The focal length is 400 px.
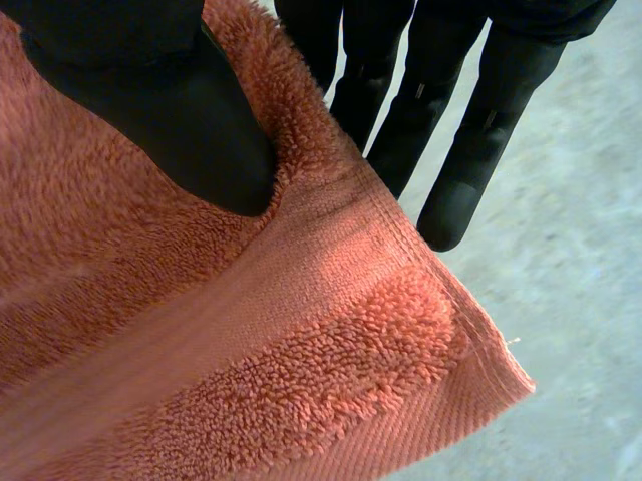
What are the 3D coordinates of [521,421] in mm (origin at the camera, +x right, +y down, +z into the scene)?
(353, 320, 680)

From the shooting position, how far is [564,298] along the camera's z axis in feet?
2.240

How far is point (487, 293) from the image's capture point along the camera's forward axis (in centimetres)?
64.6

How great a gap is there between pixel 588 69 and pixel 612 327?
455 millimetres

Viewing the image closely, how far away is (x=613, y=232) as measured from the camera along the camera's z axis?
2.280 feet

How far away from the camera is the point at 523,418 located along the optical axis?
68.1 centimetres

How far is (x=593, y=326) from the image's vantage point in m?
0.700

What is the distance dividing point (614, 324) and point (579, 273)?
12.7 cm

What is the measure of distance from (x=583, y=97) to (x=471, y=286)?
1.223 ft

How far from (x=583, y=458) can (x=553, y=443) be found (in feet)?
0.251

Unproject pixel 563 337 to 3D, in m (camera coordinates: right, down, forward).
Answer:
(0.432, 0.176, 0.688)

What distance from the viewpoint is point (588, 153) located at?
26.40 inches

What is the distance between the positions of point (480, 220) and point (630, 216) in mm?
304

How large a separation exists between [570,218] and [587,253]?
0.239 feet

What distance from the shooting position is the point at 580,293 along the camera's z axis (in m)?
0.689

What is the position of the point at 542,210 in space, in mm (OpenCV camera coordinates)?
(376, -44, 658)

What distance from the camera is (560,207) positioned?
0.665 m

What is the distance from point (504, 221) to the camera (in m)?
0.644
